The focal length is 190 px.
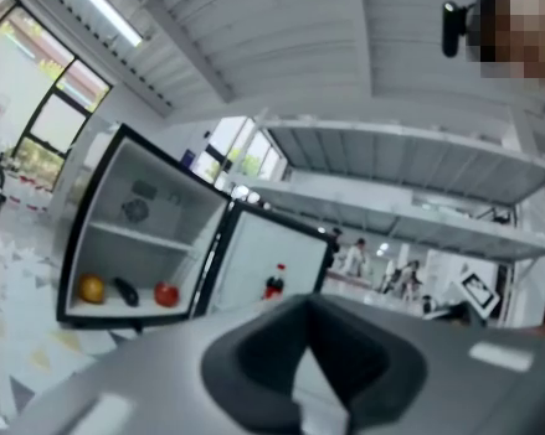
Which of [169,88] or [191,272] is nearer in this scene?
[191,272]

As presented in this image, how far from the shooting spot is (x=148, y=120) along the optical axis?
3164mm

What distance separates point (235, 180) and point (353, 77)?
5.236 feet

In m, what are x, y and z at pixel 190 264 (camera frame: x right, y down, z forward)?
(-0.287, 0.165, 0.639)

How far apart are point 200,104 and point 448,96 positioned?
354.3 cm

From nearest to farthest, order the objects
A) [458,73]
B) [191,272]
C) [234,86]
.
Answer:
[191,272] → [458,73] → [234,86]

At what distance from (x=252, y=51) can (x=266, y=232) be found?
2088 millimetres

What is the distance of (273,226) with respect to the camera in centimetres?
66.5

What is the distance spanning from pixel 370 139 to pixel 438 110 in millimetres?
1085

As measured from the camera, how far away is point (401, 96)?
1.30 m

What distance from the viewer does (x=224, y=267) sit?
0.62m

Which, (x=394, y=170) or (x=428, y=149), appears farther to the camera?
(x=394, y=170)

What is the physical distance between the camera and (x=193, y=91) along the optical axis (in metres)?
2.65

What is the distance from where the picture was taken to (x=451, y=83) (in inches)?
37.35

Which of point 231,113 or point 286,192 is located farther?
point 231,113

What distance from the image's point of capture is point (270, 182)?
981 millimetres

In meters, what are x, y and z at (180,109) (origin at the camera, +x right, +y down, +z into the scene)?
(-1.877, -2.069, 3.250)

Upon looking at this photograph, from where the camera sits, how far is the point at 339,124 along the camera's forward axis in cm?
90.1

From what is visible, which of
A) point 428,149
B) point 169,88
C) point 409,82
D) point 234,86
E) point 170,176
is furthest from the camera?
point 169,88

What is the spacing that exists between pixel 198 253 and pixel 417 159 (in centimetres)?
121.2

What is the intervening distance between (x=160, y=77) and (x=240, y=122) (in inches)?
105.84

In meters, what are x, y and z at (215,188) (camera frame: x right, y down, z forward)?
(-0.187, -0.091, 0.604)

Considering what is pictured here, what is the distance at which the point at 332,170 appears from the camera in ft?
4.82
